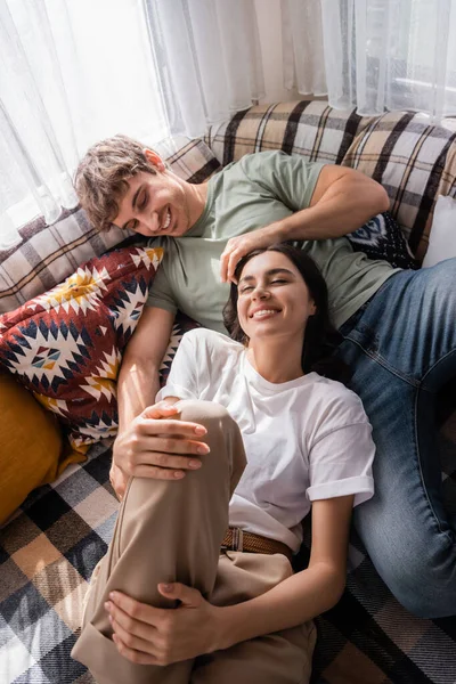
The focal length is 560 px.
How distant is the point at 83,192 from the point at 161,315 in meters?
0.42

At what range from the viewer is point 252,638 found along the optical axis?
1031 mm

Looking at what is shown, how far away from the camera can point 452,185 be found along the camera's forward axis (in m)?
1.57

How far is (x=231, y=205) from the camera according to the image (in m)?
1.71

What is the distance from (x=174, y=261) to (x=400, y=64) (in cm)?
94

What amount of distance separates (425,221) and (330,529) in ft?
3.20

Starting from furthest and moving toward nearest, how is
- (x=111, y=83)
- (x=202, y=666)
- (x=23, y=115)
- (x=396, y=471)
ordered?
(x=111, y=83), (x=23, y=115), (x=396, y=471), (x=202, y=666)

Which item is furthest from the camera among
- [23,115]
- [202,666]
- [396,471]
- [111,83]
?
[111,83]

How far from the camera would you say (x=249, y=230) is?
1646 millimetres

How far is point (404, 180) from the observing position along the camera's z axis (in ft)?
5.47

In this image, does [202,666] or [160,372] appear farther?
[160,372]

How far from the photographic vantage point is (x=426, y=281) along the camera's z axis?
1447mm

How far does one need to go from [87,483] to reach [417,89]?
1.56 metres

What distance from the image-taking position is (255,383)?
4.46 ft

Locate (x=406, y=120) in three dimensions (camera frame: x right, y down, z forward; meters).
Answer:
(0.54, -0.68, 1.71)

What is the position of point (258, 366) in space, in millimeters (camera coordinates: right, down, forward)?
(74, 60, 1381)

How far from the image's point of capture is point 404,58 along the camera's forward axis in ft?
5.72

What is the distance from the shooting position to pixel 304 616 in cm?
106

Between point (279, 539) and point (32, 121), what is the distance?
4.18 feet

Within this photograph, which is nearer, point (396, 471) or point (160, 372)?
point (396, 471)

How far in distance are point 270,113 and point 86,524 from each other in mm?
1453

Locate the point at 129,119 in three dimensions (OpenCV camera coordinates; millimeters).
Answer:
(-342, -773, 1943)

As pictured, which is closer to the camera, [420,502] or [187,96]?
[420,502]
